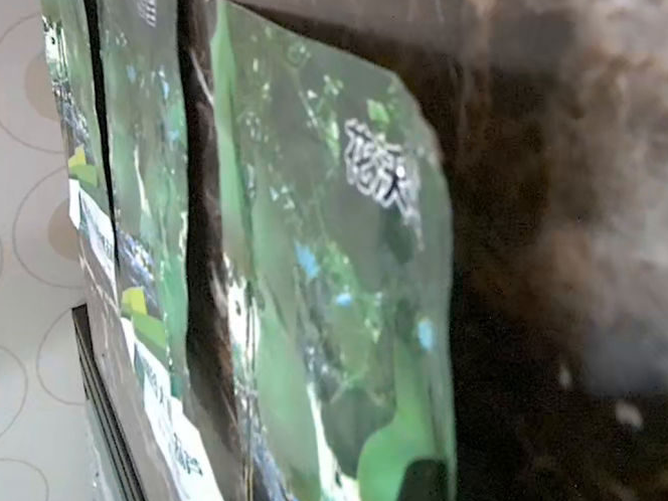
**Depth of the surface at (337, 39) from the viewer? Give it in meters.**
0.109

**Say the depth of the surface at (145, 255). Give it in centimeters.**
25.1

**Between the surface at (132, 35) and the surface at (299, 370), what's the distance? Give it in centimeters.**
13.0

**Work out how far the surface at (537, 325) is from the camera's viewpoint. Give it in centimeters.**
8.2

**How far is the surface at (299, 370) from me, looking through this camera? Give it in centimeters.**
14.2

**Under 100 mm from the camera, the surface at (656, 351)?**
yes

